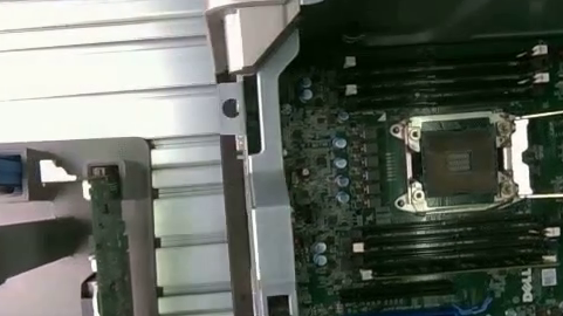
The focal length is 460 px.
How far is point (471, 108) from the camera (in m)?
0.352
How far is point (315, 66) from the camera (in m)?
0.350
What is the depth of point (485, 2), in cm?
28.1
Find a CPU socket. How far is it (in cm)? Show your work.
Position in the image: (457, 173)
Edge pixels: (406, 166), (503, 159)
Span in pixels = √((503 − 406)² + (166 − 159)²) = 97 px
Real span ≈ 7.5 cm
Distance from the camera = focal length × real span ÷ span in pixels = 460 × 7.5 ÷ 97 = 35.6 cm
